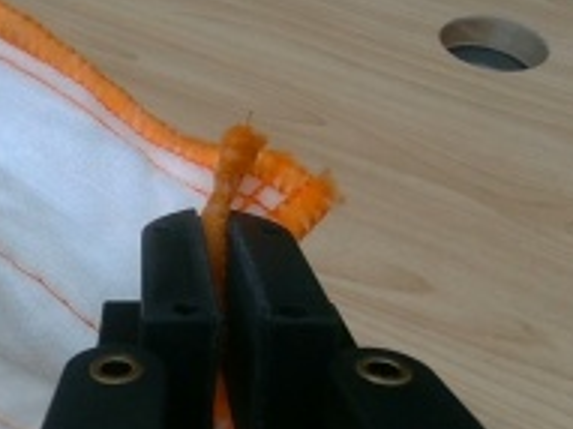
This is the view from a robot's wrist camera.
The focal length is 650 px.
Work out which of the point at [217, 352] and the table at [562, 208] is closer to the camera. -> That's the point at [217, 352].
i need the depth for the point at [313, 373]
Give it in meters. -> Looks like 0.075 meters.
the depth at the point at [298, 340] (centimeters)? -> 7.4 centimeters, roughly.
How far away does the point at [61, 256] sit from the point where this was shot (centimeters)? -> 11.3 centimeters, roughly.
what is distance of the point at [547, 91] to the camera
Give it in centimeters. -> The camera is 32.6 centimeters from the point at [547, 91].
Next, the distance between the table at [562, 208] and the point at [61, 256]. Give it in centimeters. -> About 21.2 centimeters, straight-line.
